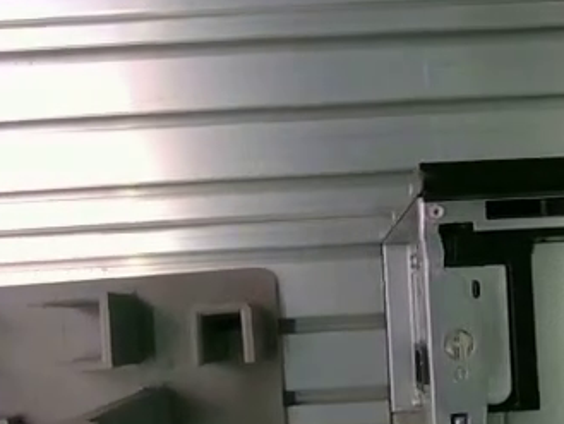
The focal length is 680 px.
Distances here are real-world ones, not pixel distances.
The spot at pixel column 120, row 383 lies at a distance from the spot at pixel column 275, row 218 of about 12.3cm.
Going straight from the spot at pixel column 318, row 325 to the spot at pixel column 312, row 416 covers 5.0cm.
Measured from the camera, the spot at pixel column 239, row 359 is 35.9cm away.
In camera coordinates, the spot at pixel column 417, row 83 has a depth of 38.8cm.
